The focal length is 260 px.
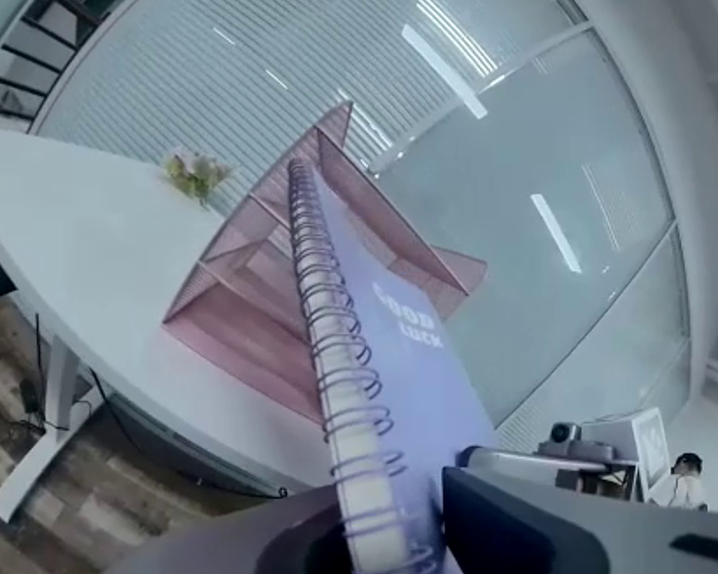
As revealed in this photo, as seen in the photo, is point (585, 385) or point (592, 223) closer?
point (592, 223)

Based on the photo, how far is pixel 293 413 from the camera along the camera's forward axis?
0.296 meters

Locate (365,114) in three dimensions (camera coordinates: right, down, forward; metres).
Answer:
(0.000, -0.490, 0.712)

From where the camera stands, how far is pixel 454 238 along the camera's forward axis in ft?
2.601

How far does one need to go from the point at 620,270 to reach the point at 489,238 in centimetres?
75.4

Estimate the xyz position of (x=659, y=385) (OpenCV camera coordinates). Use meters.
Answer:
(2.122, 0.629, 1.043)

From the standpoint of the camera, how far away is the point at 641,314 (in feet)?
2.969

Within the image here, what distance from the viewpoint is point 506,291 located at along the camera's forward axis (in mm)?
837

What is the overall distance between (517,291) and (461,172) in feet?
1.498

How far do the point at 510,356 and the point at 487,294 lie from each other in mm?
285

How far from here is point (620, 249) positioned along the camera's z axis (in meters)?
0.834

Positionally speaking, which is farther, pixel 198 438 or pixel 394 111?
pixel 394 111

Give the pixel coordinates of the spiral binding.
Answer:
(356, 415)

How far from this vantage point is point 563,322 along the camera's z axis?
87.5 cm

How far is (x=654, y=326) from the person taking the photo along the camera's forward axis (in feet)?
3.064

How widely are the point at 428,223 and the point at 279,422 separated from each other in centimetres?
68.3

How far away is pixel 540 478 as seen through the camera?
105 mm

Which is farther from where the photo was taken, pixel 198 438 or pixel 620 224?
pixel 620 224
